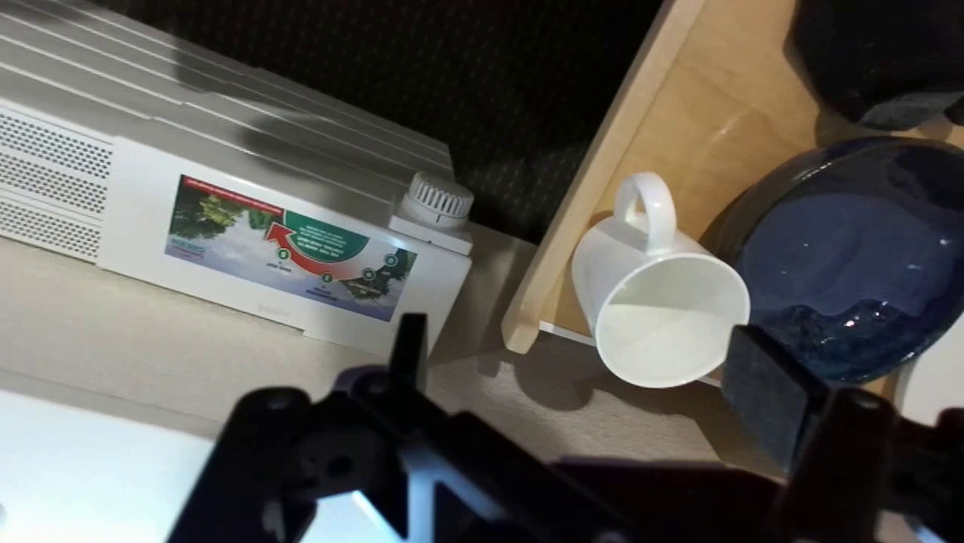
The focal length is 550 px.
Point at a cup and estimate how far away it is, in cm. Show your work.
Position in the image: (664, 296)
Edge pixels: (596, 224), (711, 369)
Size in the image = sqrt((711 - 596)^2 + (369 - 224)^2) = 185 px
Actual size: about 12.2 cm
Distance = focal length * actual size / size in the image = 550 * 12.2 / 185 = 36.3 cm
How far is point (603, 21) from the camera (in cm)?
103.2
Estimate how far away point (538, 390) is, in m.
0.62
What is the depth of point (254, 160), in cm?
50.9
